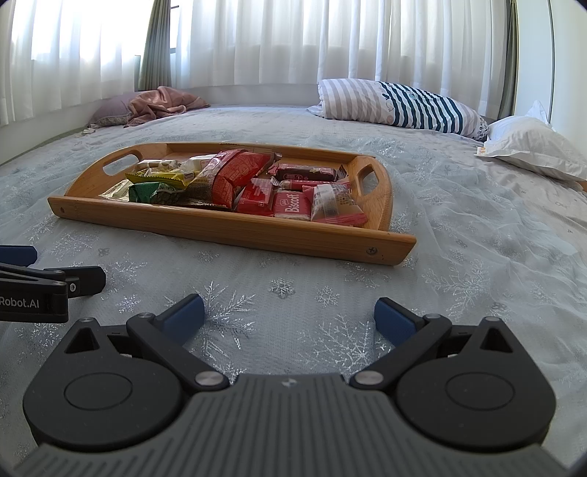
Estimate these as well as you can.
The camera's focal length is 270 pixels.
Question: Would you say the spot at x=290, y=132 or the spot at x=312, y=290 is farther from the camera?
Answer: spot at x=290, y=132

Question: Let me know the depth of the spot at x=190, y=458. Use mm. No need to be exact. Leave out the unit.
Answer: 32

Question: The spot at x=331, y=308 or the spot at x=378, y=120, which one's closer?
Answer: spot at x=331, y=308

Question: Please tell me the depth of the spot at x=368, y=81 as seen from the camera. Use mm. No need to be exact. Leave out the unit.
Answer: 1196

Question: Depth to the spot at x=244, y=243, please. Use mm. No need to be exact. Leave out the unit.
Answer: 202

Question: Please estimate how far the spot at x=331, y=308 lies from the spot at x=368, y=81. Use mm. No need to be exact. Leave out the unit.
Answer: 1374

